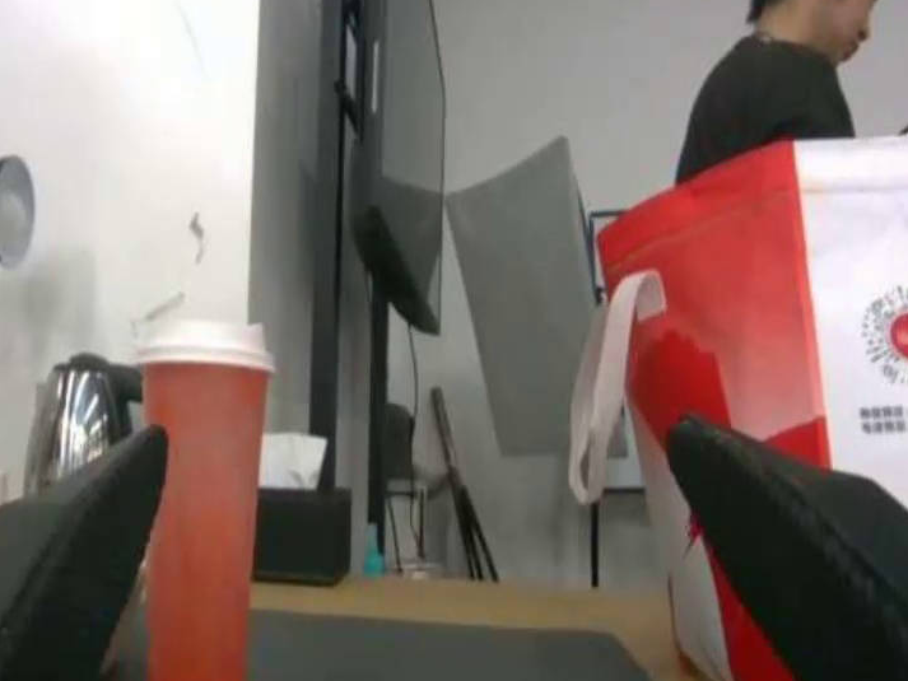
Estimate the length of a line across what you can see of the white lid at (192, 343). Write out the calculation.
Real size ~ 7.0 cm
Opposite edges: (146, 341), (265, 348)
Apparent size = sqrt((265 - 146)**2 + (348 - 341)**2) = 119 px
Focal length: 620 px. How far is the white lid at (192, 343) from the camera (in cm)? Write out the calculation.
Depth = focal length * real size / apparent size = 620 * 7.0 / 119 = 36.5 cm
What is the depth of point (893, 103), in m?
2.703
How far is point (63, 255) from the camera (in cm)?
106.4
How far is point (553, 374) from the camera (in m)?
1.914
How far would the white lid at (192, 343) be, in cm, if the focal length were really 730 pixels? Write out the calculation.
Depth = focal length * real size / apparent size = 730 * 7.0 / 119 = 42.9 cm
